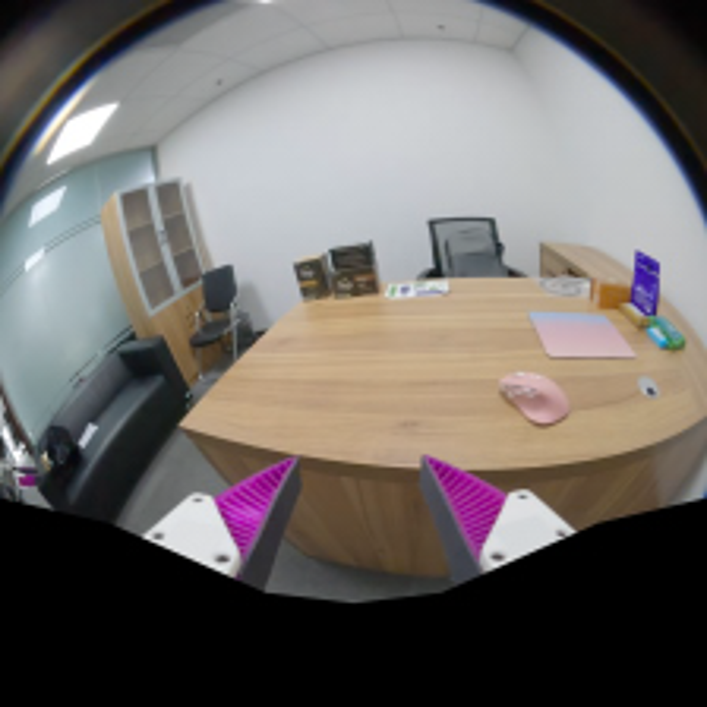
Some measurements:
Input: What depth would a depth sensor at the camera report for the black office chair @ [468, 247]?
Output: The z-distance from the camera to the black office chair @ [468, 247] is 1.33 meters.
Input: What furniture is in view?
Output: Desk, chairs, sofa, cabinets
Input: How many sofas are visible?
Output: There is one sofa.
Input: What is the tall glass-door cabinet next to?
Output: It is next to a black chair.
